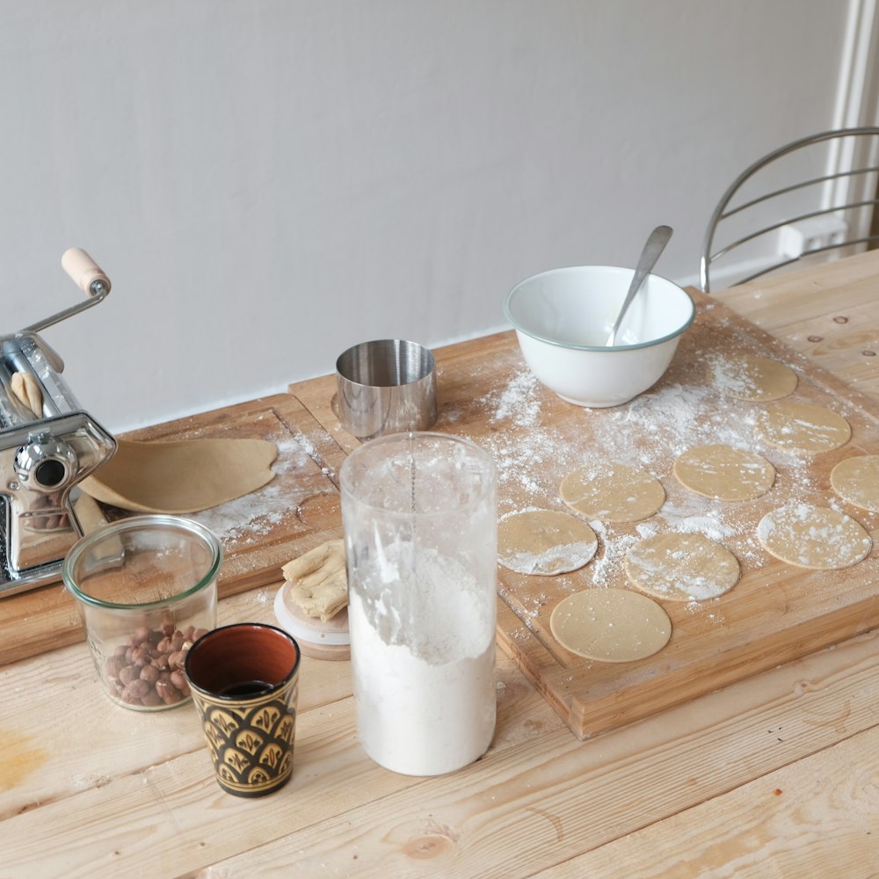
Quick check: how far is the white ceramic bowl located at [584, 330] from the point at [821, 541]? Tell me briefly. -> About 1.2 feet apart.
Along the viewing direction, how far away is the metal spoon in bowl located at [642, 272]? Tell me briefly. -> 4.9 feet.
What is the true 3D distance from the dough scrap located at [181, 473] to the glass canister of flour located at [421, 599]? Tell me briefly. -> Estimated: 1.3 feet.
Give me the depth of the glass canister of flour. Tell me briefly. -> Around 3.4 feet.
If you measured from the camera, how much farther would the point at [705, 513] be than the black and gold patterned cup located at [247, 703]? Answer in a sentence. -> The gap is 0.9 feet.
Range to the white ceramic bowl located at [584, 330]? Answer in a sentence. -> The white ceramic bowl located at [584, 330] sits about 5.0 feet away.
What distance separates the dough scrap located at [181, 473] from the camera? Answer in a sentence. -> It's roughly 4.5 feet from the lens.
